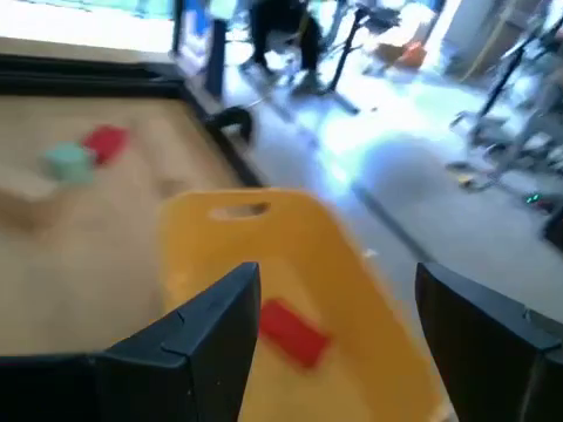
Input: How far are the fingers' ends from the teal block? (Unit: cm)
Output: 34.0 cm
